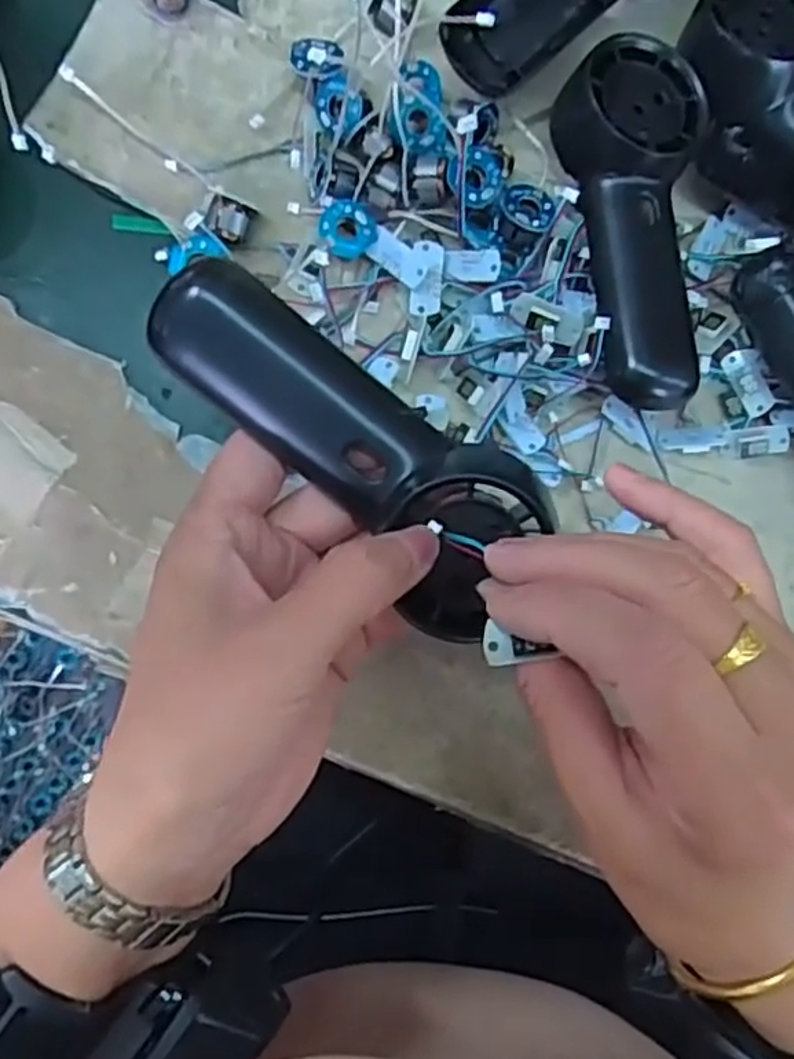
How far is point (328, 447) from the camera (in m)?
0.243
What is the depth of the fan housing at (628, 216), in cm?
34.5
